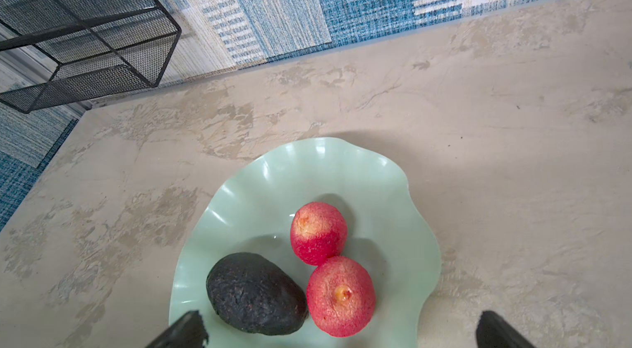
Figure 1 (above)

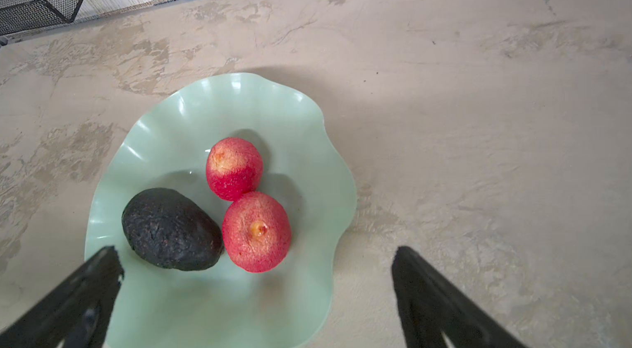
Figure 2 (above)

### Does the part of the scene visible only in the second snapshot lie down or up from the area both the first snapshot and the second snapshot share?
down

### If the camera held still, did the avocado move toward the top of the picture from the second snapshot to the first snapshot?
no

